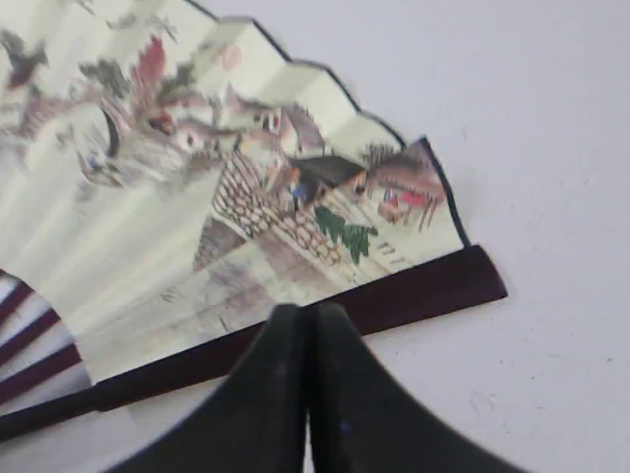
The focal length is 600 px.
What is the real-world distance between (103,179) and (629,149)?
0.292 metres

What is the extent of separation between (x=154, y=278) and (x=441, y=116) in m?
0.185

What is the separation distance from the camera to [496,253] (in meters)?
0.311

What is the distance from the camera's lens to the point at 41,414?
0.255 metres

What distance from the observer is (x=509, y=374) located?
28.7cm

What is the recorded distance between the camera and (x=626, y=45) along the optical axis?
0.367 metres

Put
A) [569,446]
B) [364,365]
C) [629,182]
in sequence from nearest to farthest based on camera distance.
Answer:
1. [364,365]
2. [569,446]
3. [629,182]

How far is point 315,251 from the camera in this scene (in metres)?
0.294

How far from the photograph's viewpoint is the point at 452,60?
36.0 centimetres

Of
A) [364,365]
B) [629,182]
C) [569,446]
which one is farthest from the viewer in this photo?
[629,182]

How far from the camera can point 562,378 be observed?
0.941 ft

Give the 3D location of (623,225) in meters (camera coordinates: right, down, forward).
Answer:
(0.163, -0.006, 0.319)

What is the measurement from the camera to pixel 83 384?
0.262 m

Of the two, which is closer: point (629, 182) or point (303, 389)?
point (303, 389)

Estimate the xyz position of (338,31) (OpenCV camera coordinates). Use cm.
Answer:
(1.5, -12.8, 36.7)

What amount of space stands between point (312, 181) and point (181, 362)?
112 mm

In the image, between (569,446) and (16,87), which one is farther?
(16,87)

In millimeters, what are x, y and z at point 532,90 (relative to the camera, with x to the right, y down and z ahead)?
(129, -87, 352)

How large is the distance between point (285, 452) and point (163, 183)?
0.866ft

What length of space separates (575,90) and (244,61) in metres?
0.198

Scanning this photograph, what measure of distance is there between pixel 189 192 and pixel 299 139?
0.222 ft

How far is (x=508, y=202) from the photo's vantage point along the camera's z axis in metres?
0.323

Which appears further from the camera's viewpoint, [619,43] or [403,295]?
[619,43]
